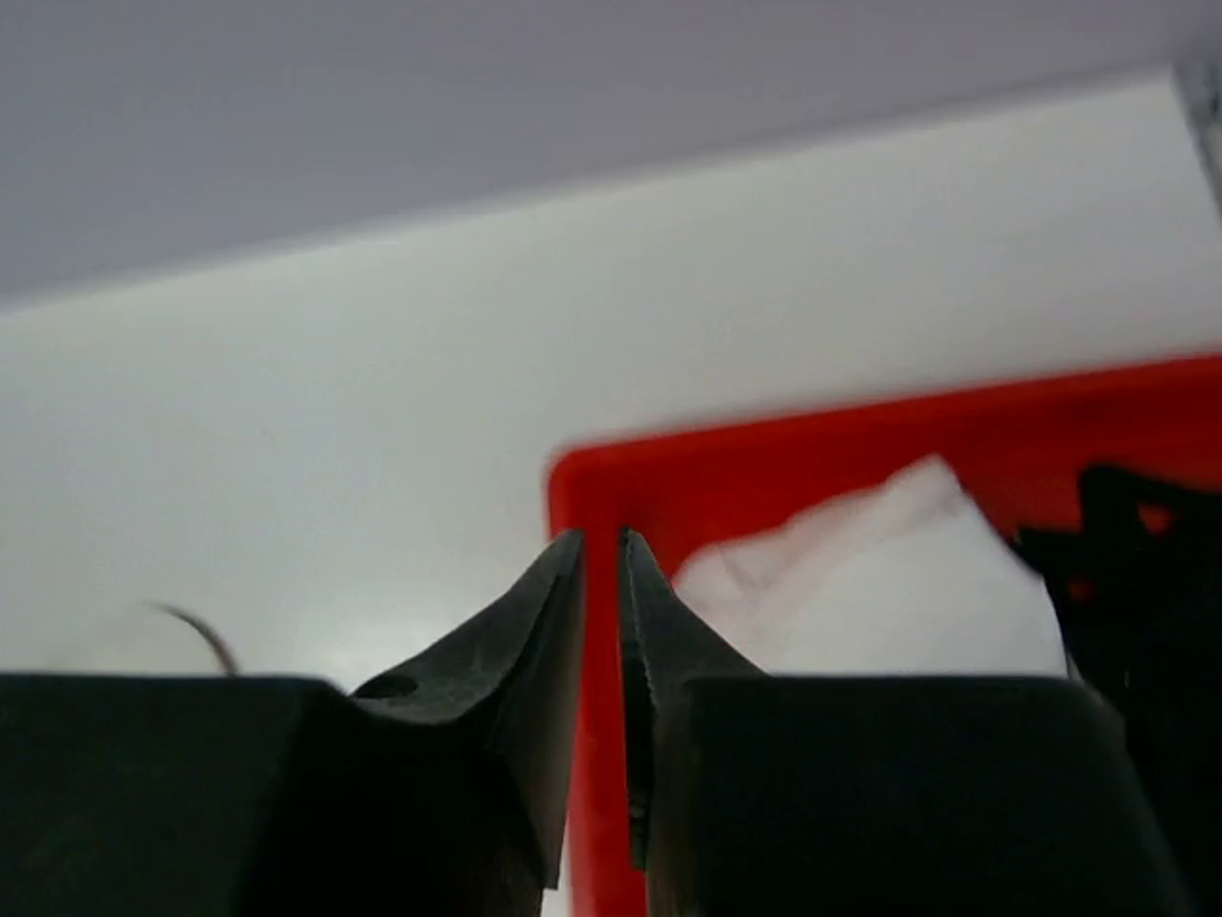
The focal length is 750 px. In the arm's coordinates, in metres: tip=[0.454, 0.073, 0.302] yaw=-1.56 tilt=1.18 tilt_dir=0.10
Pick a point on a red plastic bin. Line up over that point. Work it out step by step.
Red plastic bin: at (694, 488)
Where the gripper would land: (732, 634)
Error right in the image ≈ -0.016 m
Error up in the image ≈ 0.079 m
Image right, in the arm's axes = (cos(yaw), sin(yaw)) = (cos(-1.56), sin(-1.56)) = (0.011, -1.000)
Image up, in the arm's axes = (-sin(yaw), cos(yaw)) = (1.000, 0.011)
Move = error right × image right + error up × image up = -0.016 × (0.011, -1.000) + 0.079 × (1.000, 0.011) = (0.079, 0.017) m
Target = tip + move = (0.454, 0.073) + (0.079, 0.017) = (0.533, 0.090) m
Distance to move = √(0.079² + 0.017²) = 0.081 m
Lined up already (within 0.02 m)? 0.081 ≥ 0.02, so no
